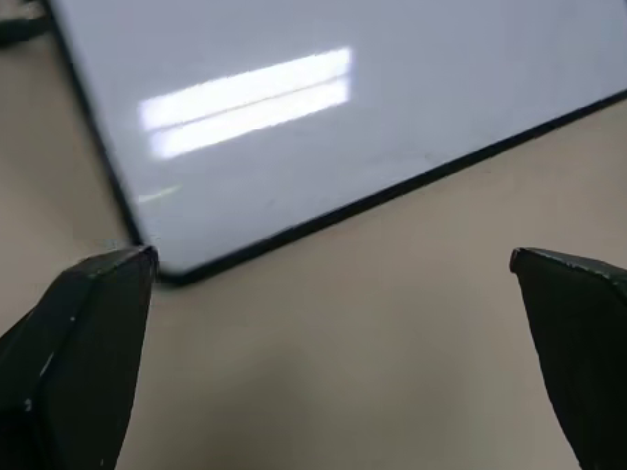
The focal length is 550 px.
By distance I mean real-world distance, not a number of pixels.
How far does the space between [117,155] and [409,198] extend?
0.373 feet

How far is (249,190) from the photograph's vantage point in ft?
0.611

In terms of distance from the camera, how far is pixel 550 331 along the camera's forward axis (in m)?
0.092

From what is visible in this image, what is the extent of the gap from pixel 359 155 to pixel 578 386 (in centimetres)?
13.8

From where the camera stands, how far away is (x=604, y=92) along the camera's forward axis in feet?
0.938

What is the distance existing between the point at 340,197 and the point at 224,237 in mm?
48

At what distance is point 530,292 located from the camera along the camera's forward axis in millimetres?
100

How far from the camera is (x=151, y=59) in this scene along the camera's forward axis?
6.76 inches

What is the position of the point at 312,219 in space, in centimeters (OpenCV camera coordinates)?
(0.0, -0.6, 19.7)

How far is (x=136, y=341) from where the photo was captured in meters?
0.091

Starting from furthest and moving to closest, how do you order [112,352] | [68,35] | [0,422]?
[68,35], [112,352], [0,422]

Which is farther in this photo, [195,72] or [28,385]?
[195,72]

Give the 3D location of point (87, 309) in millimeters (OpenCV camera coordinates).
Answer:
(-29, 10, 68)

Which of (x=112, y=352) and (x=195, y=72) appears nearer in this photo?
(x=112, y=352)

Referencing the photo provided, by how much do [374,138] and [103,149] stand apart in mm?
100

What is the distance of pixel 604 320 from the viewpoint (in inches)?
3.02

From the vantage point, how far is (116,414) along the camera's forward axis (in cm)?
7.9

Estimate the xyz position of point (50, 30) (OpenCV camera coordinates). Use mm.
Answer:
(-81, -63, 160)

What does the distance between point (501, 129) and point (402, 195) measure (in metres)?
0.065

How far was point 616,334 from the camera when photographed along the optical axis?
0.074m

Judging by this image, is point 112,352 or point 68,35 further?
point 68,35

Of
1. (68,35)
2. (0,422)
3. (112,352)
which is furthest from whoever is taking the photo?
(68,35)

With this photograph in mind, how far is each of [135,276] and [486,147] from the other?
0.190 m
